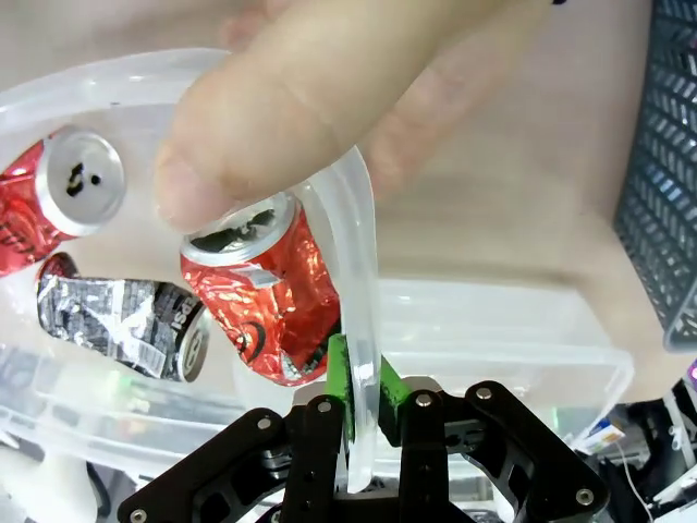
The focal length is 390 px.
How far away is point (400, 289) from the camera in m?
0.343

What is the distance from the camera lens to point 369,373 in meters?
0.126

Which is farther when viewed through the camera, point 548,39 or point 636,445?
point 636,445

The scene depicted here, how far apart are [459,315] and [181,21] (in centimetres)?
32.3

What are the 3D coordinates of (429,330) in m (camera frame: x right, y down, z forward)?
(0.071, 0.054, 0.344)

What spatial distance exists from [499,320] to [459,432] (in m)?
0.253

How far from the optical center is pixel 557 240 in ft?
0.990

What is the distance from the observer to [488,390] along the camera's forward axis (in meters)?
0.109

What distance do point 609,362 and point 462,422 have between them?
22.2 cm

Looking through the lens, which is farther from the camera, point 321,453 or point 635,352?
point 635,352

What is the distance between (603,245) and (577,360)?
0.117 metres

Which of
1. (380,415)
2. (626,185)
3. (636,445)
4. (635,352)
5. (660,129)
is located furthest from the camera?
(636,445)

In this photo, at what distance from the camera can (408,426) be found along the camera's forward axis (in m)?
0.099

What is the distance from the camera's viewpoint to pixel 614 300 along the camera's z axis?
0.336 metres

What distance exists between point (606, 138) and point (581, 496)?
268 mm

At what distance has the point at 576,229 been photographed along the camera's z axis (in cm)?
29.3

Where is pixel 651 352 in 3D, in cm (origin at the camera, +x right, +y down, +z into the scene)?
(37.5, 10.3, 38.2)

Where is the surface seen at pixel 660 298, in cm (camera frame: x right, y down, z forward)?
(20.8, 1.9, 20.7)

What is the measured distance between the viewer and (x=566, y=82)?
0.727 ft

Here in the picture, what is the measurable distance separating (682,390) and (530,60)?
2.112 m

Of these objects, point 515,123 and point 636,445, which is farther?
point 636,445

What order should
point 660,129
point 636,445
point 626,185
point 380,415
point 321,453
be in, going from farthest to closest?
1. point 636,445
2. point 626,185
3. point 660,129
4. point 380,415
5. point 321,453

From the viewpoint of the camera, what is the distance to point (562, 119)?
0.239m
